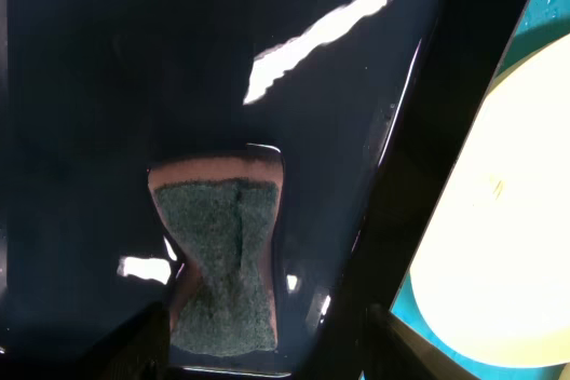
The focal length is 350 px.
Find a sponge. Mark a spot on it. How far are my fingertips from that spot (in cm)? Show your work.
Where the fingertips would meet: at (263, 319), depth ≈ 9.5 cm
Sponge: at (219, 265), depth ≈ 14.8 cm
Ahead = object depth - fingertip depth = 14.8 - 9.5 = 5.3 cm
Right of the fingertips ≈ -1.9 cm
Down from the fingertips ≈ -0.4 cm
Total distance = √(ahead² + right² + down²) = √(5.3² + (-1.9)² + (-0.4)²) = 5.6 cm
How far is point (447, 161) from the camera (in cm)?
13.0
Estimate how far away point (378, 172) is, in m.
0.163
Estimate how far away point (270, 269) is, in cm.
16.6
